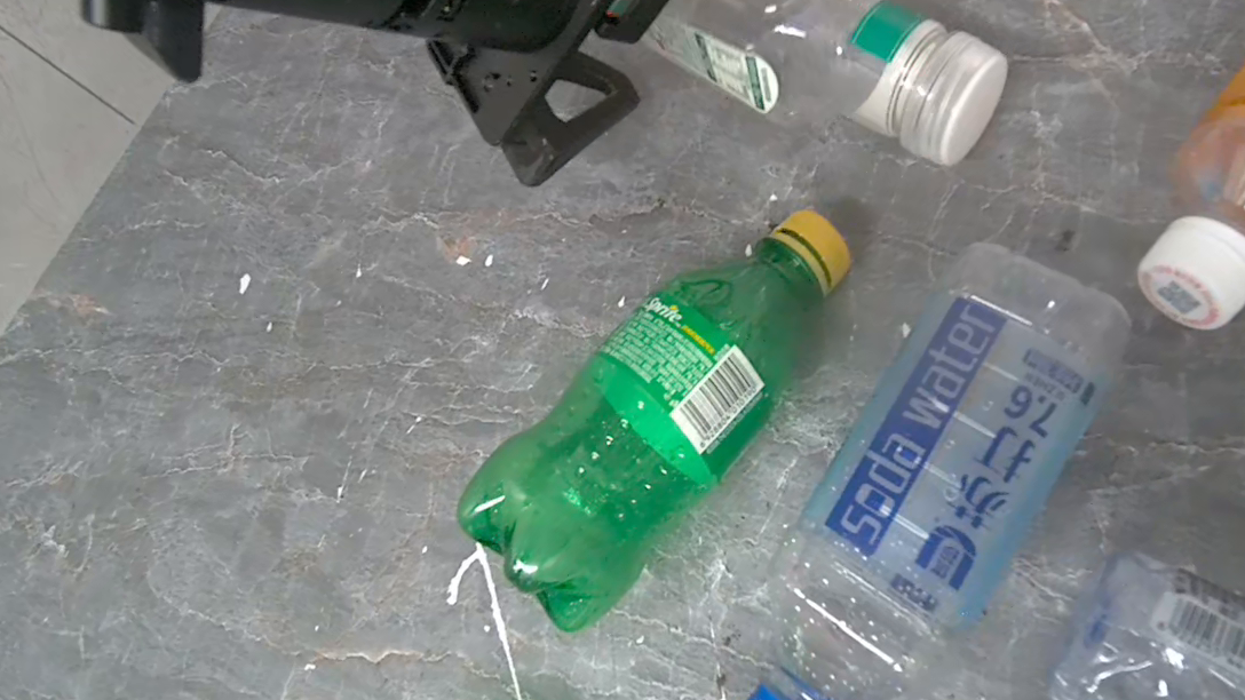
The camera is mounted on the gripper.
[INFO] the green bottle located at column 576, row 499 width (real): 5.5 cm
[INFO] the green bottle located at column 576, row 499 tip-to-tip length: 15.9 cm
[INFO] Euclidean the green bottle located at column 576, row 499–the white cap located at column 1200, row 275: 19.7 cm
